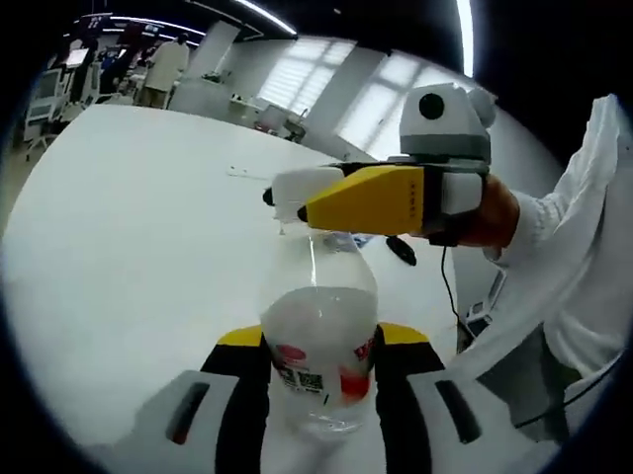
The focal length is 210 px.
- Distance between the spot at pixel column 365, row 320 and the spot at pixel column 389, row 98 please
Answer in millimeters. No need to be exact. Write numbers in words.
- Three thousand one hundred millimetres.
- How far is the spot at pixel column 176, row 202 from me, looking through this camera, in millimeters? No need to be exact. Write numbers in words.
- Two hundred thirty-nine millimetres.
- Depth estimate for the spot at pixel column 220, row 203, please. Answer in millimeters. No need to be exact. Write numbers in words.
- Two hundred ninety-eight millimetres.
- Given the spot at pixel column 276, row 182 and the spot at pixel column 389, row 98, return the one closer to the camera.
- The spot at pixel column 276, row 182.
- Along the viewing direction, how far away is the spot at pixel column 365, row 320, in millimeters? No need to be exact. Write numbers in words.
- Seventy-eight millimetres.
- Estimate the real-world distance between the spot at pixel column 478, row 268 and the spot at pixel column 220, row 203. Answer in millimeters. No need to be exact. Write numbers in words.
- Two thousand six hundred thirty-two millimetres.
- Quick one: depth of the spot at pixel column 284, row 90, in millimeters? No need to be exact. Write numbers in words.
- Three thousand three hundred five millimetres.
